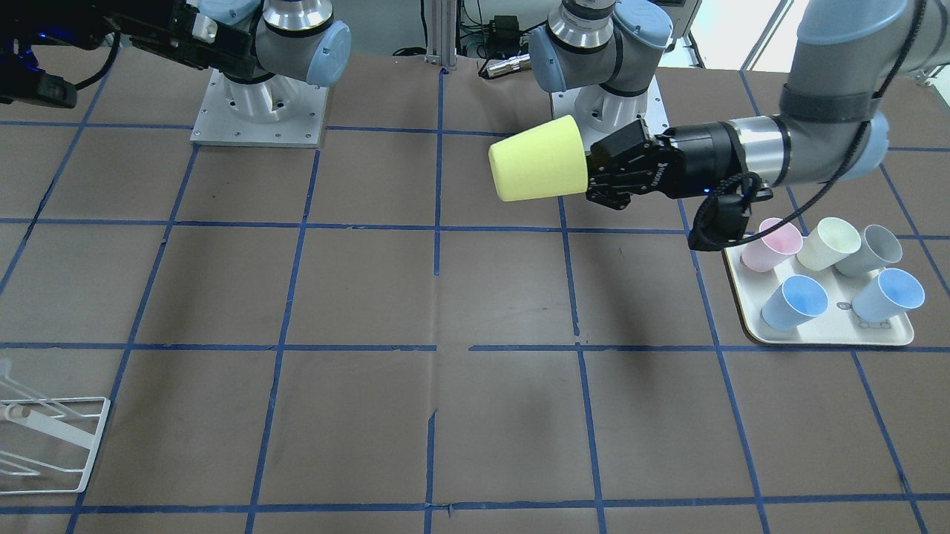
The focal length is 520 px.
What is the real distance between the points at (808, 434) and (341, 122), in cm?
102.7
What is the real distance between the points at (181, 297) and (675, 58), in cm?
218.0
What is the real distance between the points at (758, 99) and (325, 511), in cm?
122.1
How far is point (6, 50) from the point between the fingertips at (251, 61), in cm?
17.0
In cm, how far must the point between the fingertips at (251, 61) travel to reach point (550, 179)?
28.7
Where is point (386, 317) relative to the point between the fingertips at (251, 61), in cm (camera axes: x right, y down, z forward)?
4.5, 26.2, 41.7
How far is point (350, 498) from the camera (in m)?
0.73
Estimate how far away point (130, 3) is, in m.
0.36
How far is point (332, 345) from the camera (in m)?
0.85
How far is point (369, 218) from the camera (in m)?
0.98
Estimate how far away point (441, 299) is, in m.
0.90
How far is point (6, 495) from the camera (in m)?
0.71
